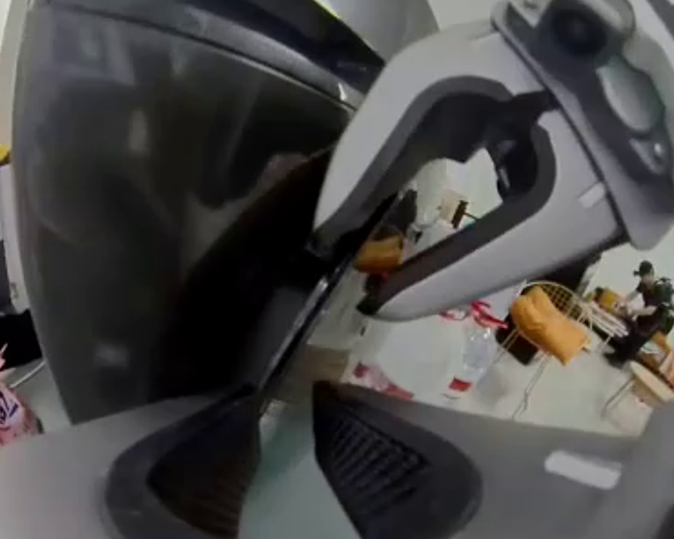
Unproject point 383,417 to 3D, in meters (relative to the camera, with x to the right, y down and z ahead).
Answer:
(0.014, 0.041, 0.073)

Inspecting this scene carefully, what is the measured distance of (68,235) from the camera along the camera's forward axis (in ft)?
0.207

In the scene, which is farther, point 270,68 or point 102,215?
point 270,68

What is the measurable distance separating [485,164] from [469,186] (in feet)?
0.631

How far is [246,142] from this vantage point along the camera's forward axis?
4.24 inches

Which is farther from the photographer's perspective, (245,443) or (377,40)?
(377,40)

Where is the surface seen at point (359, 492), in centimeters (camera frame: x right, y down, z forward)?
(1.1, 7.4, 8.0)

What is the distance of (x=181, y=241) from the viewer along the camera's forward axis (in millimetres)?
100

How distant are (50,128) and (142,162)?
43 millimetres

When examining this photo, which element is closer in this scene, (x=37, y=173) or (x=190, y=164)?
(x=37, y=173)

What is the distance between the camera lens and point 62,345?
0.084 m

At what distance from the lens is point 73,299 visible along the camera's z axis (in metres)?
0.078

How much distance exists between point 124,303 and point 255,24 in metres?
0.141

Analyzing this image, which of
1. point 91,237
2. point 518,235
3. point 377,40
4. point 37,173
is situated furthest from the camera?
point 377,40

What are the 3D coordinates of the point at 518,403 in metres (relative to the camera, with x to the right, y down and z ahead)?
(1.207, 0.862, 1.615)

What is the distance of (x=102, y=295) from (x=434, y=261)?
0.409ft

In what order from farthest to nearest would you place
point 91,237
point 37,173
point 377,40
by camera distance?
point 377,40
point 91,237
point 37,173

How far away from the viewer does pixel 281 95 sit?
11.2cm

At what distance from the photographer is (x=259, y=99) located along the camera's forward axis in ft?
0.349

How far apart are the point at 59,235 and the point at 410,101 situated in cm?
13.4

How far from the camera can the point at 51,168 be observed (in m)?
0.051

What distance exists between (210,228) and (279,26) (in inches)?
4.07

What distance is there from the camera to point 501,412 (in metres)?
1.486
